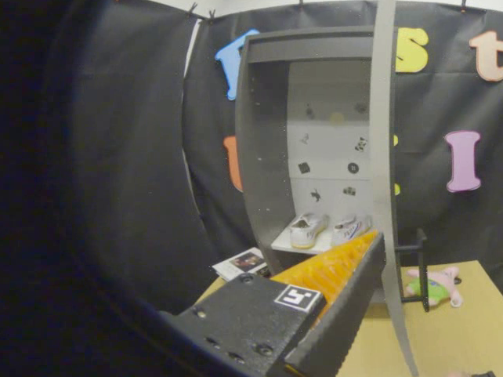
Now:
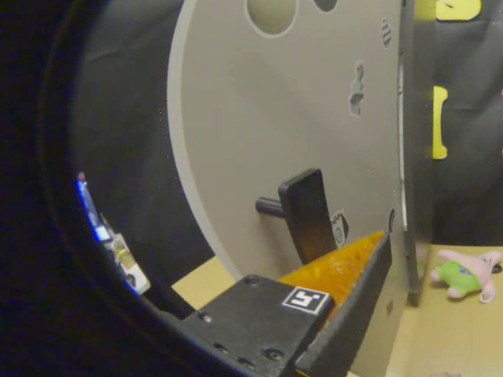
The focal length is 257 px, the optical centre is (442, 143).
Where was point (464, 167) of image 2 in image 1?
[415, 200]
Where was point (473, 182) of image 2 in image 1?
[423, 212]
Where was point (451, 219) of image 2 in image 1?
[407, 245]
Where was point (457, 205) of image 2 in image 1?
[412, 233]
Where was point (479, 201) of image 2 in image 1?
[429, 228]
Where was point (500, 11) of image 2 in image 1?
[443, 63]
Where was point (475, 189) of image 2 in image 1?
[426, 218]
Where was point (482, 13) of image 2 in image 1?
[428, 66]
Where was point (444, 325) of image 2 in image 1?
[431, 329]
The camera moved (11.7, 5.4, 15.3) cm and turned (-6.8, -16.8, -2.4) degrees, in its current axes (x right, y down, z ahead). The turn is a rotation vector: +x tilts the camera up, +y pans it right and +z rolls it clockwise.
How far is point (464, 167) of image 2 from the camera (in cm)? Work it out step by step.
Match in image 1: (415, 200)
Lens distortion: too large to triangulate
Depth ≈ 97.2 cm
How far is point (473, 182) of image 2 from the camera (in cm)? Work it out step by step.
Match in image 1: (423, 212)
Lens distortion: too large to triangulate
Depth ≈ 98.5 cm
